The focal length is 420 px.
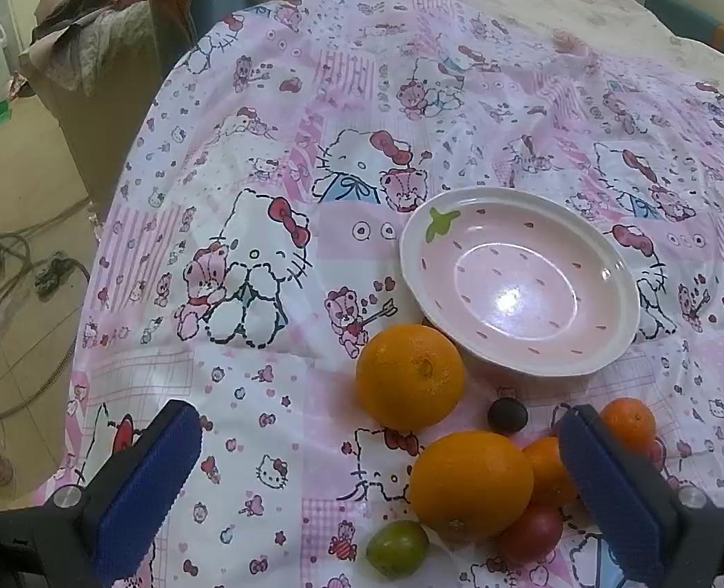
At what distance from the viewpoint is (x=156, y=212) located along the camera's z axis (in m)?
0.359

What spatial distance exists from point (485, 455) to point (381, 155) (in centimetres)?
31.1

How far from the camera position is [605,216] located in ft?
1.254

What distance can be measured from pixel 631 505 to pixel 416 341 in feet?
0.563

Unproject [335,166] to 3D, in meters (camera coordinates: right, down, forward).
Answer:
(-0.026, -0.120, 0.386)

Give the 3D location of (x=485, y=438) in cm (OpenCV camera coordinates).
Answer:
(6.2, 7.4, 20.1)

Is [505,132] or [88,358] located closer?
[88,358]

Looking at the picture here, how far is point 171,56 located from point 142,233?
0.896ft

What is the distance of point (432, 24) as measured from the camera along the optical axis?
618 mm

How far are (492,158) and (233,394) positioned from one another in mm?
351

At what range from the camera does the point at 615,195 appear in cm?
40.1

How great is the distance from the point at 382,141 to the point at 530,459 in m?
0.336

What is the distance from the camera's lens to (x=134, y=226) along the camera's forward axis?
347 mm

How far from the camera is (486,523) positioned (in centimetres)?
17.5

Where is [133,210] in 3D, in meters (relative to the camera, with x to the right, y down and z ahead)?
(-0.213, -0.077, 0.350)

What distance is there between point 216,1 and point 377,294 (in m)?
0.439

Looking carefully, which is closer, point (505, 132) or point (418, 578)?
point (418, 578)

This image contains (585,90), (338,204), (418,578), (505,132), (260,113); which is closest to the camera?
(418,578)

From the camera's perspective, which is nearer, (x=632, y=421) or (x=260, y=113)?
(x=632, y=421)

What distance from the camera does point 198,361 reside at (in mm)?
243

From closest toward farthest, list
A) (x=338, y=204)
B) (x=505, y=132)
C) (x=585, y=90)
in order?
(x=338, y=204), (x=505, y=132), (x=585, y=90)

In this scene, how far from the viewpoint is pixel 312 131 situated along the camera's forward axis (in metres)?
0.424

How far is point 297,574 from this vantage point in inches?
7.00
